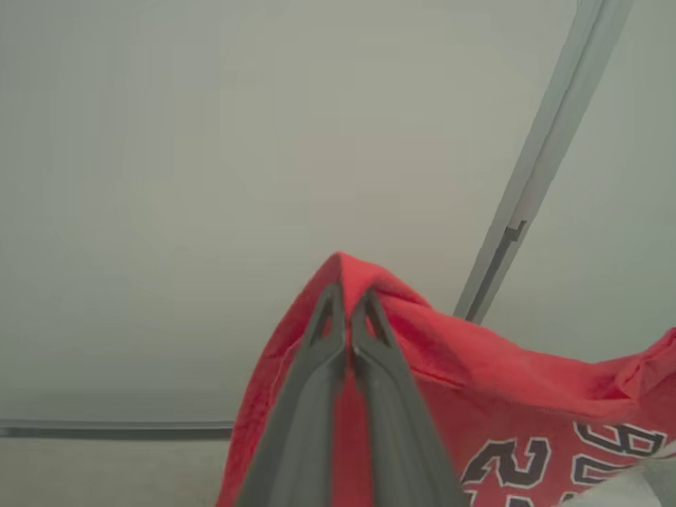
Distance of the surface at (380, 360) from the lens? Report lengths in m. Digits only.
0.076
Distance of the surface at (39, 224) from the lens? Report lengths in m. Digits only.
0.385
Distance of the surface at (44, 100) from the lens? Report lengths in m. Digits only.
0.338
Distance of the plain pale wall at pixel (115, 175) from the lens? Report lengths in m. Digits only.
0.378
Distance of the grey upright strip at pixel (538, 162) from the lens? Report lengths in m. Digits only.
0.447
Distance of the surface at (190, 408) from the lens? Report lengths in m. Digits only.
0.537
Depth of the surface at (291, 27) from the viewer? Report lengths in m. Digits only.
0.347
